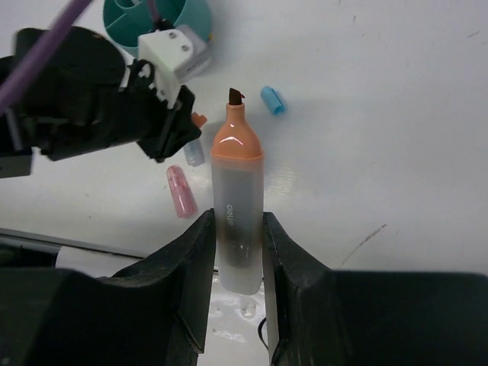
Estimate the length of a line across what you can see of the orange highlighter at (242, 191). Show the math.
Physical size ≈ 2.2 cm
Opposite edges: (213, 191), (263, 191)
Apparent size = 263 - 213 = 50 px
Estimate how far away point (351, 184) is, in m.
0.39
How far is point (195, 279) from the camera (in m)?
0.09
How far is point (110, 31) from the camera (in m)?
0.44
